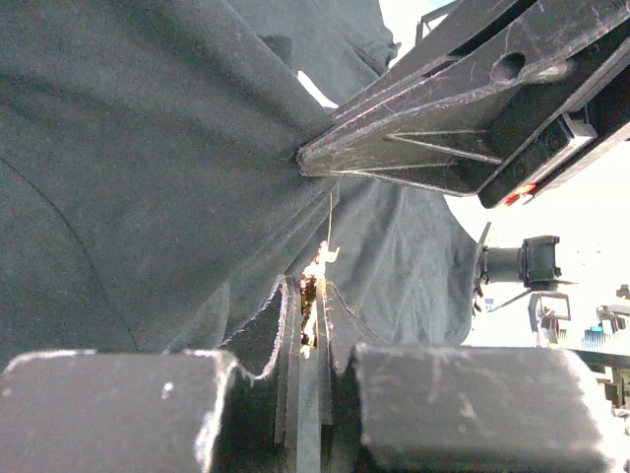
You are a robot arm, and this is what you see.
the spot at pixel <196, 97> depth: 0.152 meters
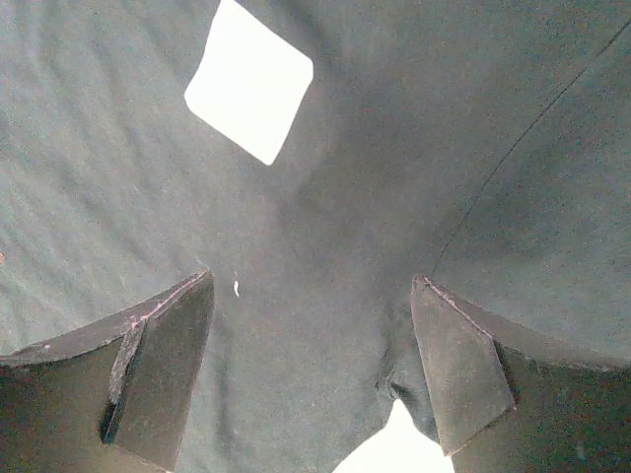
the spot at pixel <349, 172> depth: 0.173 meters
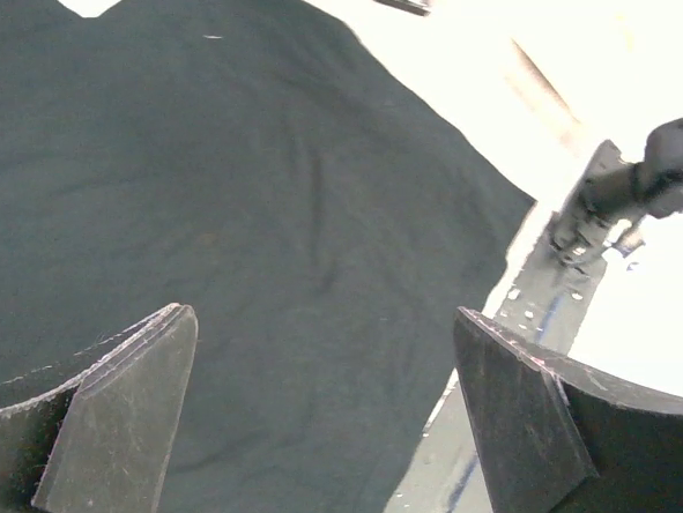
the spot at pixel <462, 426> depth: 0.426 meters
